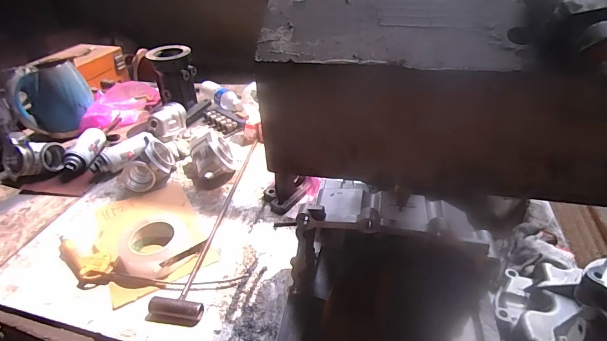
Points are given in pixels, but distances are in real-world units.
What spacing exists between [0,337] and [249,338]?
40.4cm

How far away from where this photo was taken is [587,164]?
0.860 feet

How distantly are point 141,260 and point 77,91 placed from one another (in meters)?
0.69

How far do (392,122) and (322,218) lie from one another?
0.19 m

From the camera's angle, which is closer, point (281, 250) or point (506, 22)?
point (506, 22)

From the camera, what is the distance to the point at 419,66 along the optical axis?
9.33 inches

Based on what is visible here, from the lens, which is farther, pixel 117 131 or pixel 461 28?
pixel 117 131

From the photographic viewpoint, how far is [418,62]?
23.7cm

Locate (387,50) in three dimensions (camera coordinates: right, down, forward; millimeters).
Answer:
(58, -83, 245)

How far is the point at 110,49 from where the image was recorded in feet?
4.12

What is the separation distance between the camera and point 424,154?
28.5 centimetres

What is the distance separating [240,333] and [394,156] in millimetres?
406

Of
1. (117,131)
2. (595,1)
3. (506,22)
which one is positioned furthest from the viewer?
(117,131)

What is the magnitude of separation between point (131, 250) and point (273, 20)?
53.6 centimetres

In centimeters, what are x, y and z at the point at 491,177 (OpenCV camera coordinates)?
(14.7, 0.5, 28.5)

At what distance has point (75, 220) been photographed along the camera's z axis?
76.7 cm

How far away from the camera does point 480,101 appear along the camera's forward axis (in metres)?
0.24

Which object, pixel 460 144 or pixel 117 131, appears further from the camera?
pixel 117 131

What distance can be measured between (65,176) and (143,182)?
0.668 feet

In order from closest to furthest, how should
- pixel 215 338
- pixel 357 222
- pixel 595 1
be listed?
pixel 595 1
pixel 357 222
pixel 215 338

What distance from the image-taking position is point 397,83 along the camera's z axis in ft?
0.81

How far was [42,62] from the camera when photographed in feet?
3.42

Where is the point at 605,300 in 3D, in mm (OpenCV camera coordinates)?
(312, 133, 387)
